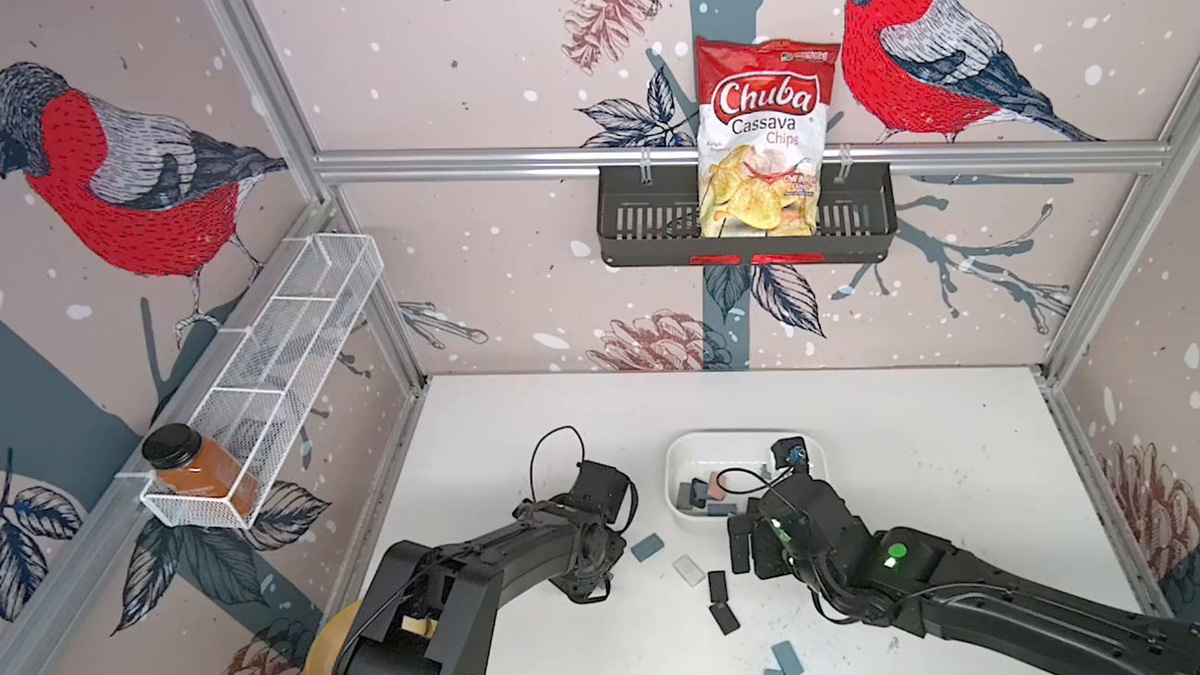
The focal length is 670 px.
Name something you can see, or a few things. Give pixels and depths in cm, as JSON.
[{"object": "blue eraser", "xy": [788, 659], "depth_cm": 89.3}, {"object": "blue eraser", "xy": [648, 545], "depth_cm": 99.9}, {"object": "white eraser", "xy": [683, 564], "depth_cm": 98.0}, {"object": "dark grey eraser", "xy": [724, 618], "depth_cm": 92.6}, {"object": "orange spice jar black lid", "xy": [185, 460], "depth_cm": 60.2}, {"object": "Chuba cassava chips bag", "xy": [762, 105], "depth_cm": 86.6}]
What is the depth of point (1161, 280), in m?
0.992
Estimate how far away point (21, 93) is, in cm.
57.3
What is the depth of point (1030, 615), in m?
0.499
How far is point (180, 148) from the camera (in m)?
0.743
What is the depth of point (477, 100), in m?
0.915
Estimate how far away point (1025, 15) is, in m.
0.843
